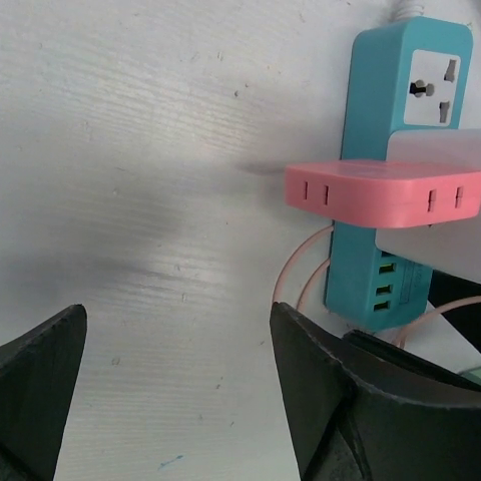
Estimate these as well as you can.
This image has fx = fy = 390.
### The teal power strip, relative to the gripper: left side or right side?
right

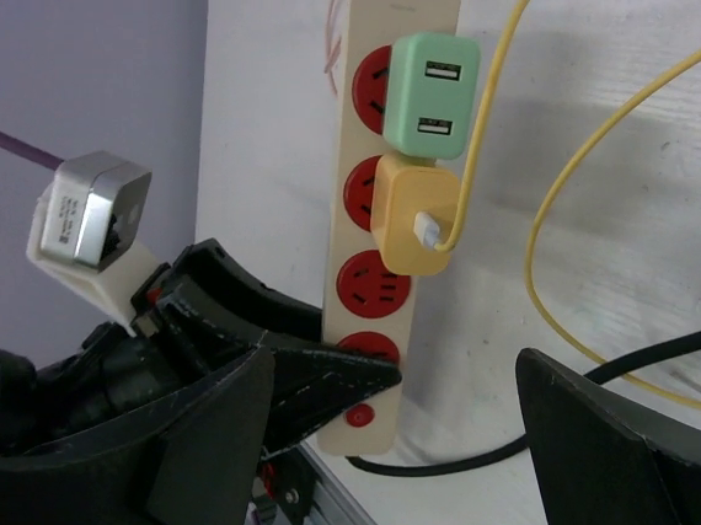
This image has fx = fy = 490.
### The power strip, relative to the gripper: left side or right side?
left

